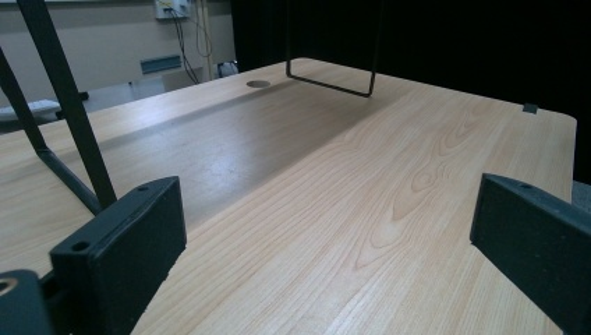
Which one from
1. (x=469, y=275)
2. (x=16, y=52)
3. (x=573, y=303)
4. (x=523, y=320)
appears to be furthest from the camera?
(x=16, y=52)

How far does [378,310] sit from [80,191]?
1.079ft

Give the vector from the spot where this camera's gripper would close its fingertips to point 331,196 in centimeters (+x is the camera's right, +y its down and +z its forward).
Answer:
(3.2, 2.4, 24.0)

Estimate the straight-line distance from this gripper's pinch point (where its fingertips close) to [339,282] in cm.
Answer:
16.6

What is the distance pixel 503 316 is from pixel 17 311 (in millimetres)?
286

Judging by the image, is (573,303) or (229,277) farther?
(229,277)

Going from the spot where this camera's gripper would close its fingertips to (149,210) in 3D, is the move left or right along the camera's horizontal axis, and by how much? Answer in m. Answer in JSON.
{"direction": "left", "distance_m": 0.044}

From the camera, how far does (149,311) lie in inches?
8.88

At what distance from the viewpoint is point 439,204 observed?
34.3 cm

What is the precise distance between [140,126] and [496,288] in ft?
1.73

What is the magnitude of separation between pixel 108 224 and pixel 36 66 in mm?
1643

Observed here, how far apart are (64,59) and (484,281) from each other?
359 millimetres

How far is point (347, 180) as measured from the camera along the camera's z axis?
0.38m

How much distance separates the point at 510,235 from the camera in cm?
8.2

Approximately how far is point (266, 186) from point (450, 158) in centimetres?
26.6

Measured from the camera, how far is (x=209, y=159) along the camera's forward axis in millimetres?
420

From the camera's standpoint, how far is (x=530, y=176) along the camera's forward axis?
39.6 centimetres

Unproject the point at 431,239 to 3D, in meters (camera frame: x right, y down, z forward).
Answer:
(0.133, 0.069, 0.296)

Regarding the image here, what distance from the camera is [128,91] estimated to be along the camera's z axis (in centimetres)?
218.6

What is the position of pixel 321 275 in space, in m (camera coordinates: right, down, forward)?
(0.022, 0.091, 0.258)

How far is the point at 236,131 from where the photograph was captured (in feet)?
1.62

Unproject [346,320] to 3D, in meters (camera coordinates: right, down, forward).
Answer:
(0.038, 0.112, 0.224)

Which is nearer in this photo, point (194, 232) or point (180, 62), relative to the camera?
point (194, 232)

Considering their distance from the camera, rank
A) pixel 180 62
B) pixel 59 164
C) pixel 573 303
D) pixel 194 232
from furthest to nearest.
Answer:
pixel 180 62 > pixel 59 164 > pixel 194 232 > pixel 573 303

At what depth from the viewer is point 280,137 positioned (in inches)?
18.92

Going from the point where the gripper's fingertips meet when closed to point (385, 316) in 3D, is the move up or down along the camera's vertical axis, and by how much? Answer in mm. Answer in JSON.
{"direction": "down", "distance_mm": 103}

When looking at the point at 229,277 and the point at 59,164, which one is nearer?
the point at 229,277
